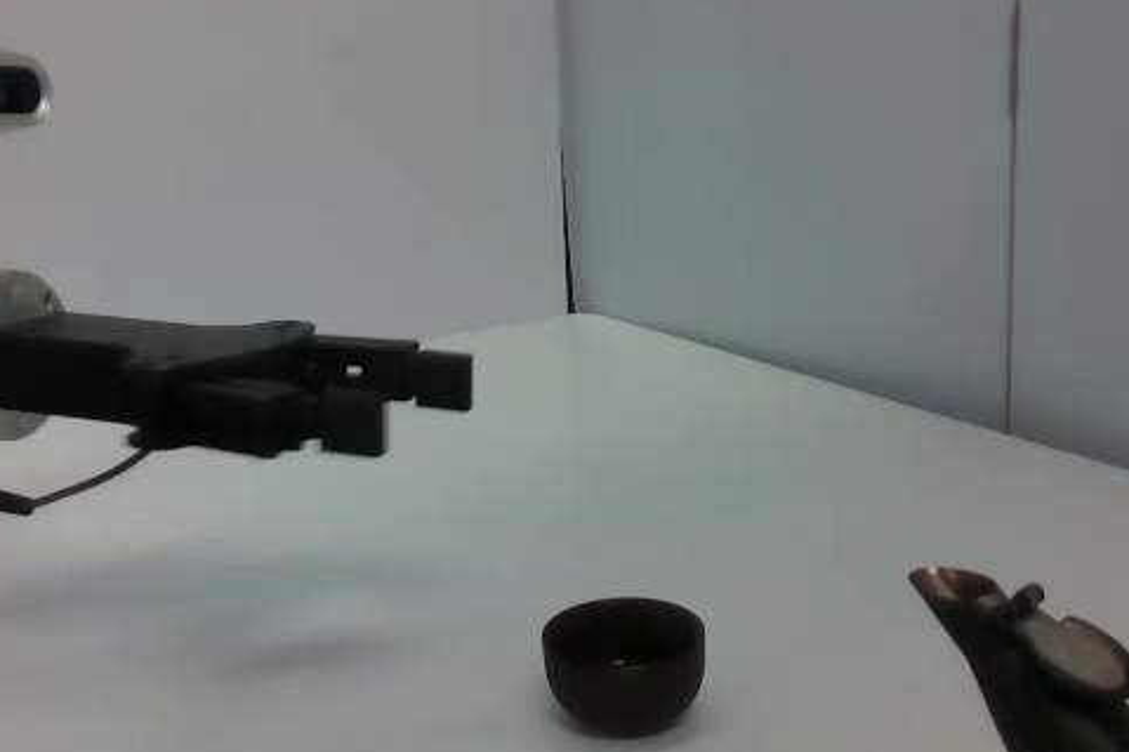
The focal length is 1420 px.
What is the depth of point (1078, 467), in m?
0.65
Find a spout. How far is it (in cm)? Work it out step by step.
Position in the image: (1068, 731)
Opposite edges: (992, 719), (1120, 648)
Apparent span = √((1120 - 992)² + (719 - 648)²) = 146 px
Real span ≈ 2.9 cm
Distance = focal length · real span / apparent span = 1420 · 2.9 / 146 = 28.2 cm
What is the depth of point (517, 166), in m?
0.97
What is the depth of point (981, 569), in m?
0.55
